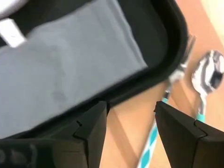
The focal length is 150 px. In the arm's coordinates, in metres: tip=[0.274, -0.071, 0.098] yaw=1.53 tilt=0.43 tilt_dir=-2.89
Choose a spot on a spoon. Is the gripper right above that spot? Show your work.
Spoon: at (209, 70)
Spot straight below the gripper: (136, 100)
Gap right in the picture ≈ 0.095 m
Gap up in the picture ≈ 0.041 m
Picture right, in the arm's axes = (cos(yaw), sin(yaw)) = (cos(1.53), sin(1.53)) = (0.041, 0.999)
Picture up, in the arm's axes = (-sin(yaw), cos(yaw)) = (-0.999, 0.041)
Move = gap right * picture right + gap up * picture up = 0.095 * (0.041, 0.999) + 0.041 * (-0.999, 0.041) = (-0.037, 0.097) m
New position = tip + move = (0.274, -0.071) + (-0.037, 0.097) = (0.237, 0.026) m
Length of the move = sqrt((-0.037)^2 + 0.097^2) = 0.104 m
Lined up (within 0.02 m)? 0.104 >= 0.02, so no
